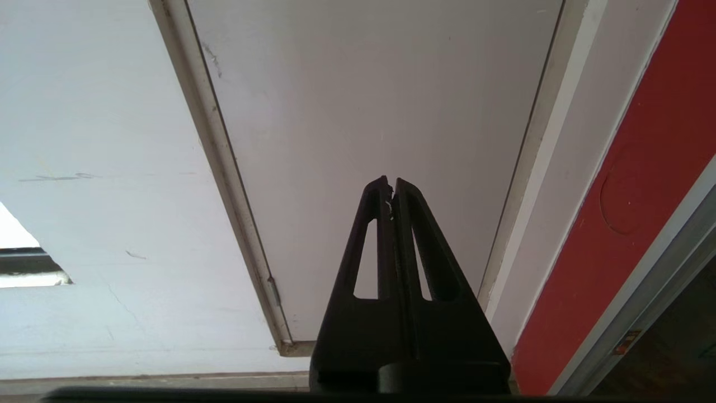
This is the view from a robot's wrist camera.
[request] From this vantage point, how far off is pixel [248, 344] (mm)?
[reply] ~1012 millimeters
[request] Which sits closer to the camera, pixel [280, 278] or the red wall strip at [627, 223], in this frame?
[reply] the red wall strip at [627, 223]
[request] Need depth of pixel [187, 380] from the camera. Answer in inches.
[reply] ~44.7 inches
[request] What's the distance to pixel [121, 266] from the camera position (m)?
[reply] ~0.787 meters
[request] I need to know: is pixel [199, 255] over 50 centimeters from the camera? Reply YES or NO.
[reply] YES
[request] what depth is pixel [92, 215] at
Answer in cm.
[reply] ~69.0 centimeters
